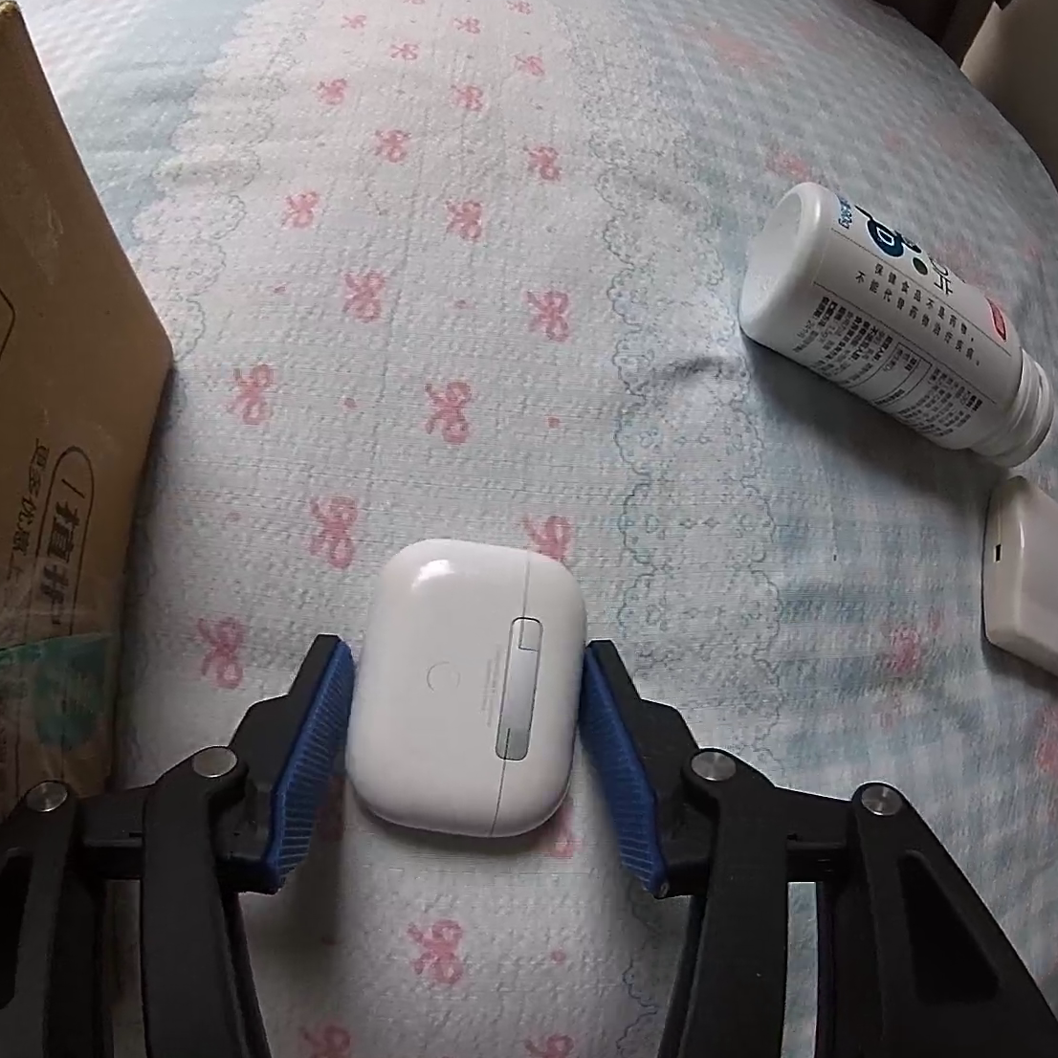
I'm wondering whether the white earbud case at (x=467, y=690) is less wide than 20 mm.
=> Nope
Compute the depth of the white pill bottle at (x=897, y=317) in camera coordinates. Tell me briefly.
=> The white pill bottle at (x=897, y=317) sits about 115 mm away.
